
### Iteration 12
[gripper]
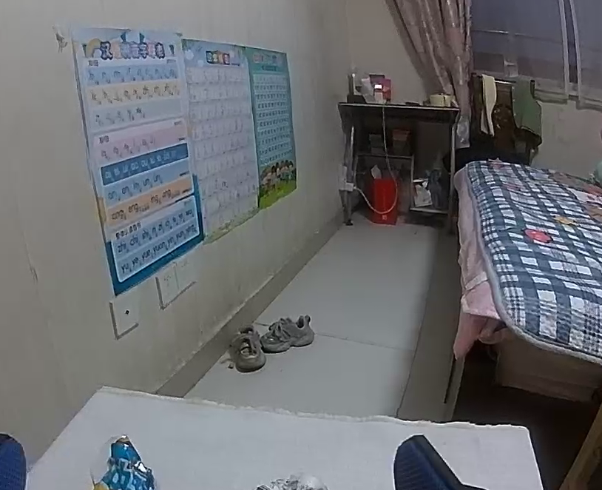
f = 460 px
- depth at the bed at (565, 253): 90.9 centimetres

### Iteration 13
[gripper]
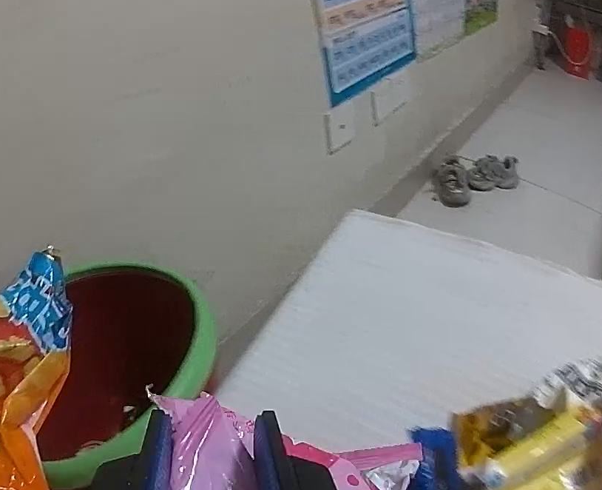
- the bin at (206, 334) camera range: 35.1 centimetres
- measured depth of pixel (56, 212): 50.9 centimetres
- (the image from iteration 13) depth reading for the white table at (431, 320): 37.9 centimetres

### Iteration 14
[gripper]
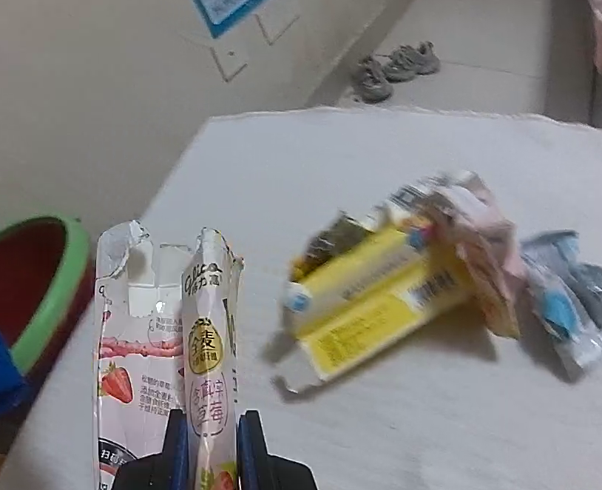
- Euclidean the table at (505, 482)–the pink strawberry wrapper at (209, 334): 19.9 centimetres
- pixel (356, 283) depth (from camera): 26.9 centimetres
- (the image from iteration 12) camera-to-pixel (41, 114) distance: 70.5 centimetres

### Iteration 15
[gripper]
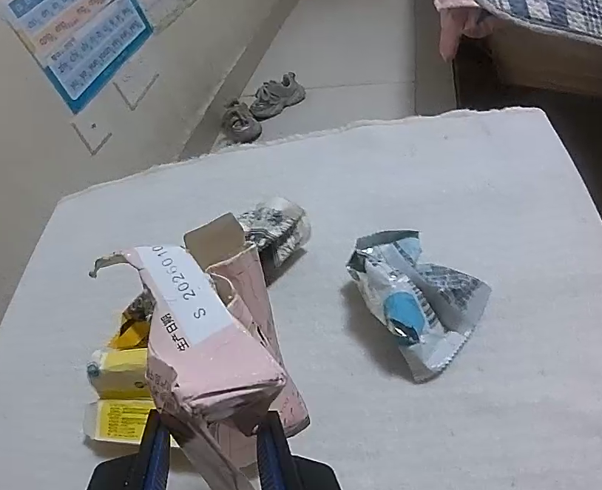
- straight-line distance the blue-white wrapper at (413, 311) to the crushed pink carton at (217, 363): 16.6 centimetres

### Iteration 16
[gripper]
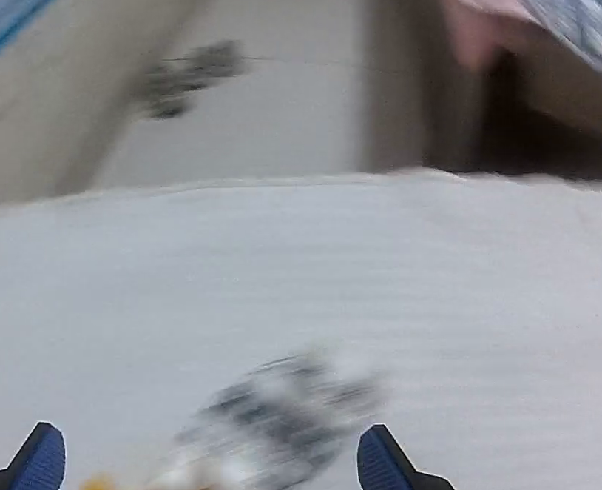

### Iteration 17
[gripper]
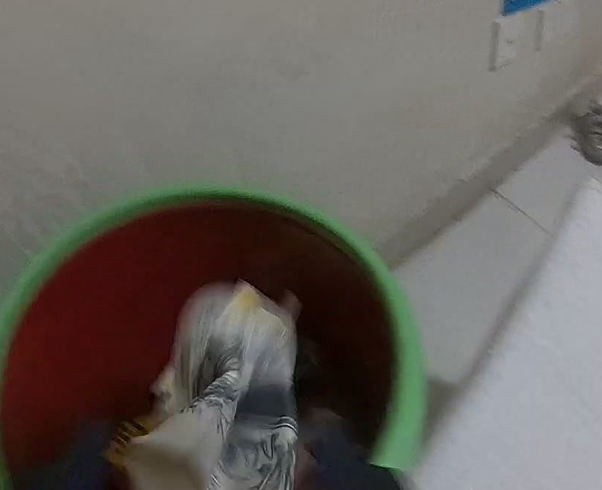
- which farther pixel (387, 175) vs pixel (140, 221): pixel (387, 175)
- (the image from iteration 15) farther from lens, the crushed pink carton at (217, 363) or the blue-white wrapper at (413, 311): the blue-white wrapper
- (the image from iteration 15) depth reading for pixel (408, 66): 138.2 centimetres
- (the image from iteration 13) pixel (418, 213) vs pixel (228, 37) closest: pixel (228, 37)
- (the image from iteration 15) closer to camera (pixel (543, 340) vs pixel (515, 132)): pixel (543, 340)
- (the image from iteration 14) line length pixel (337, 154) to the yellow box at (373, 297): 18.0 centimetres
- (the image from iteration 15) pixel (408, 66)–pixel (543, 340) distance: 131.9 centimetres
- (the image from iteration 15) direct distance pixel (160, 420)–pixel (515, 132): 38.2 centimetres
